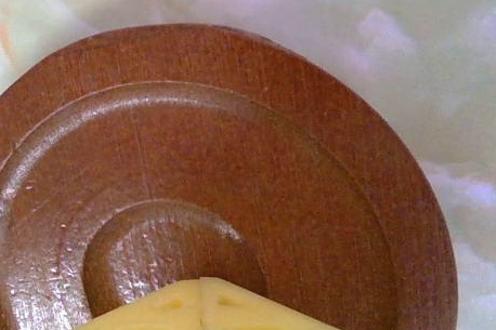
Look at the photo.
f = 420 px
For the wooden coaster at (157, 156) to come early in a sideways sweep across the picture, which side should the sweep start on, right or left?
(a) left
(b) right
(a)

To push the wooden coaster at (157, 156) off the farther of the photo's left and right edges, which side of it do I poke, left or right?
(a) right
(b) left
(b)

